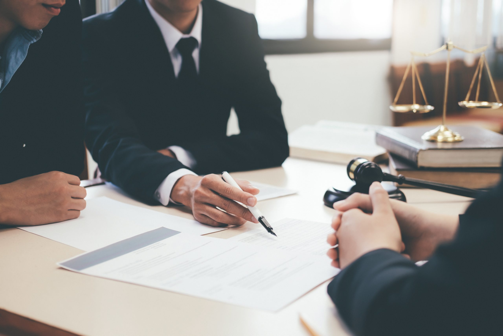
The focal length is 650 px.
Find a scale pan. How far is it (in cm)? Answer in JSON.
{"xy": [411, 108], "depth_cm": 114.1}
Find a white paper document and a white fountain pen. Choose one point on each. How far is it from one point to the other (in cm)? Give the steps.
White paper document: at (206, 268), depth ≈ 70.0 cm
White fountain pen: at (251, 208), depth ≈ 82.1 cm
Offset in the image plane ≈ 7.4 cm
Depth offset = 82.1 - 70.0 = 12.1 cm
Total distance = √(offset in the image plane² + depth offset²) = √(7.4² + 12.1²) = 14.2 cm
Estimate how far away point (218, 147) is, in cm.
114.6
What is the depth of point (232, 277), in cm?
68.2
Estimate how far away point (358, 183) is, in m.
0.903
